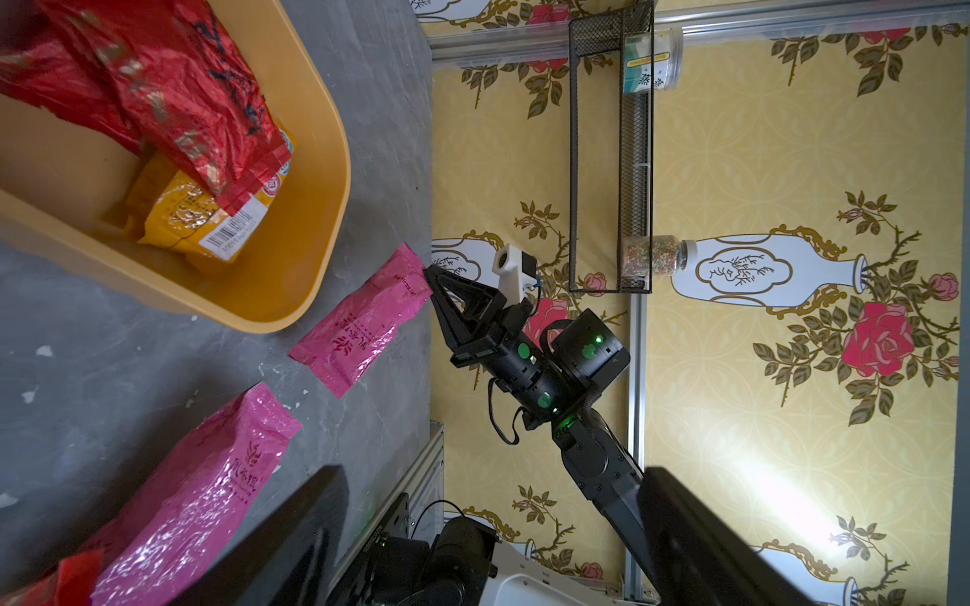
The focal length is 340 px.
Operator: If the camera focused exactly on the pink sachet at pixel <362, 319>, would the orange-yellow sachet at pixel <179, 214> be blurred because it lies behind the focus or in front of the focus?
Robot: in front of the focus
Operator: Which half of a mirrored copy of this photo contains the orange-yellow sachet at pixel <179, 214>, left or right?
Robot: right
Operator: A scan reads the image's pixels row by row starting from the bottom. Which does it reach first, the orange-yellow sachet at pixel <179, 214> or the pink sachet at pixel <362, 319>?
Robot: the pink sachet
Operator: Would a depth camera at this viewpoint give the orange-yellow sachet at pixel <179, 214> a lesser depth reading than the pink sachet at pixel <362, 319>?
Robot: yes
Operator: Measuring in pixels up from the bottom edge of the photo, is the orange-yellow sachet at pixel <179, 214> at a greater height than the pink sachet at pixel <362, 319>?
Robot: yes
